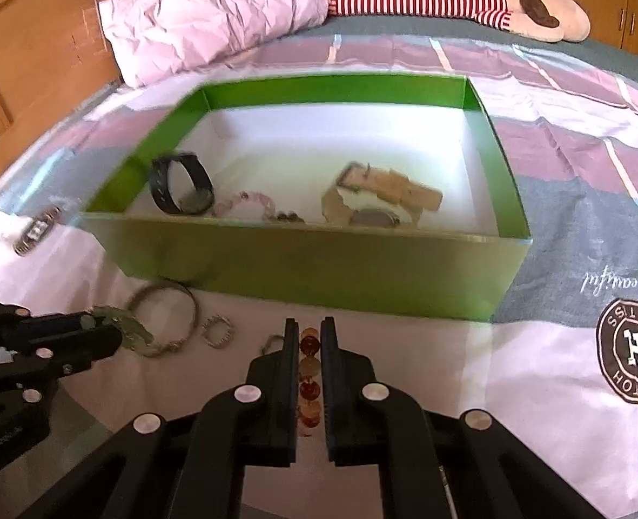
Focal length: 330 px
i need the depth for pixel x=436, y=131
Answer in centimeters. A rough figure will do. -> 29 cm
Locate the black watch with one point. -> x=181, y=186
Give the pixel coordinates of the pink pillow. -> x=214, y=11
At which pixel can you see the green box, and how far away, in centimeters? -> x=305, y=265, 17 cm
Is pixel x=502, y=385 or pixel x=345, y=128 the nearer one? -> pixel x=502, y=385
